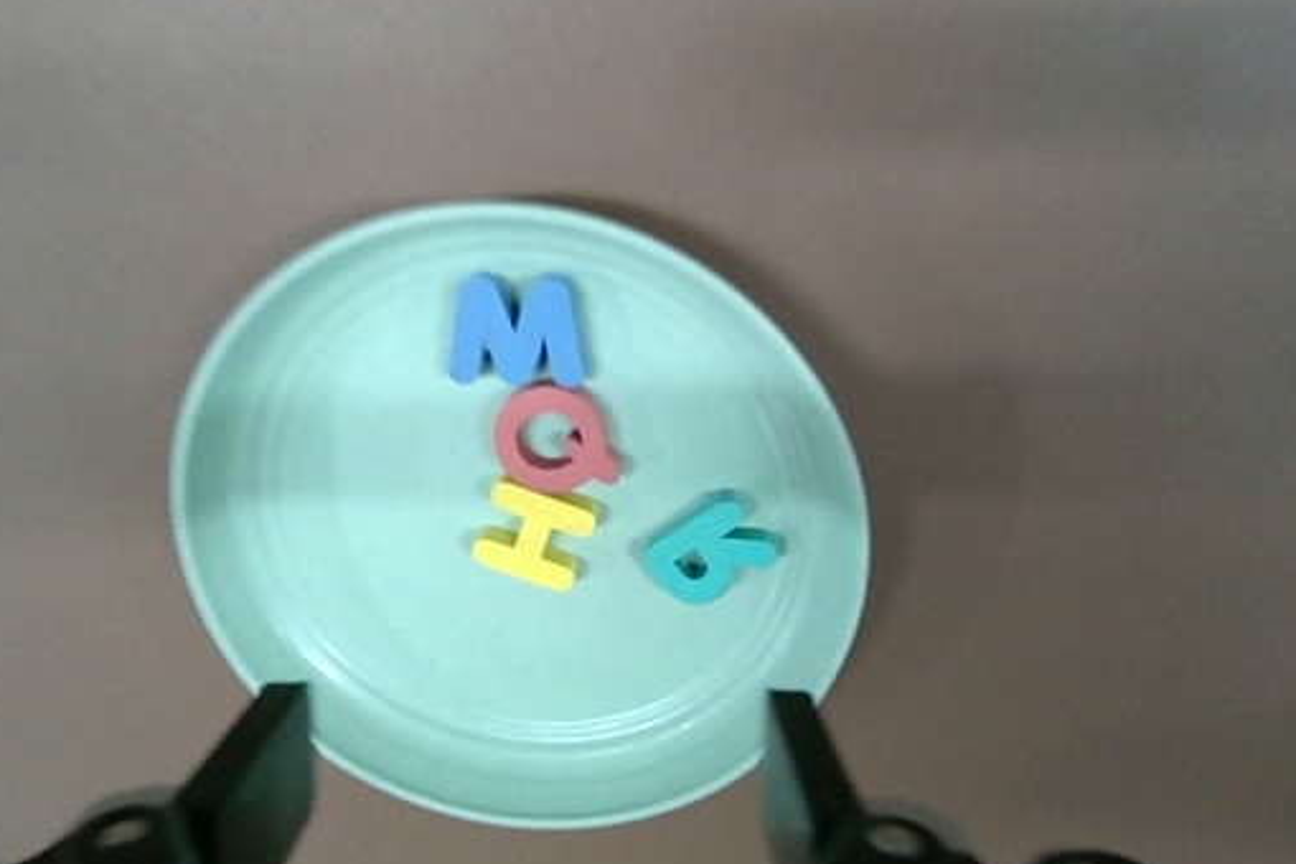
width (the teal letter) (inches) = 1.2
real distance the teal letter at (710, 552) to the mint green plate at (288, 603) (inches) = 5.3
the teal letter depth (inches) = 11.4
